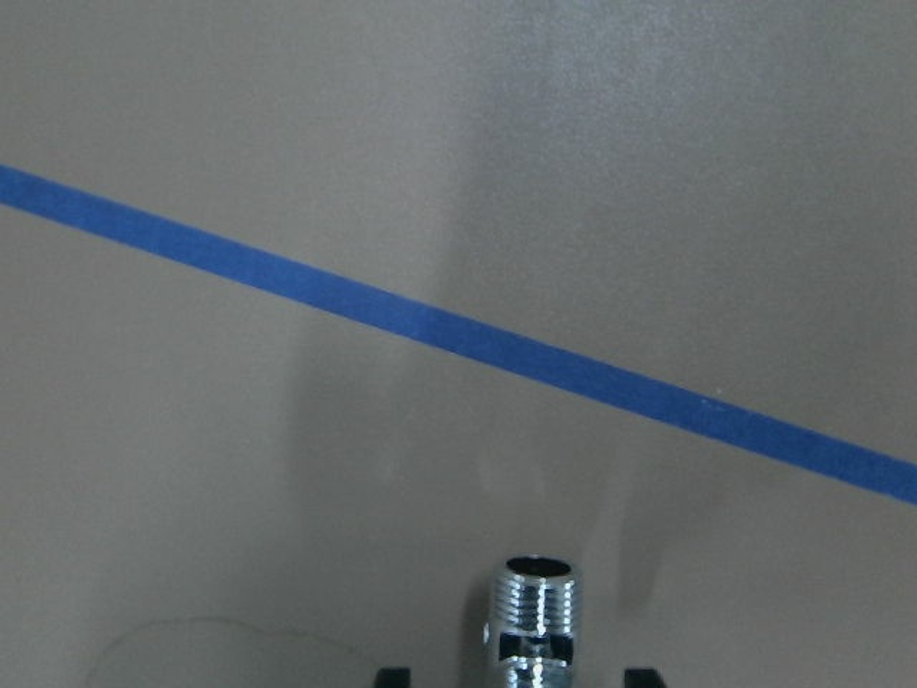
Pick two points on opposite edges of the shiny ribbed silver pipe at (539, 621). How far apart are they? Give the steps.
True size ≈ 2.0 cm
Opposite edges: (487, 621), (578, 621)
Size in the image = 578 − 487 = 91 px
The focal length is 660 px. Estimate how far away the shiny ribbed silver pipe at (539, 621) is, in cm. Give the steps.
Distance = focal length × true size ÷ size in the image = 660 × 2.0 ÷ 91 = 14.5 cm
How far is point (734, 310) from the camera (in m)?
0.17
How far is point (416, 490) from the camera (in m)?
0.17
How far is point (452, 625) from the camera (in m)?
0.18
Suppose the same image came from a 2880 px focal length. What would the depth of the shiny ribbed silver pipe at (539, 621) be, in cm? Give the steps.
Distance = focal length × true size ÷ size in the image = 2880 × 2.0 ÷ 91 = 63.3 cm
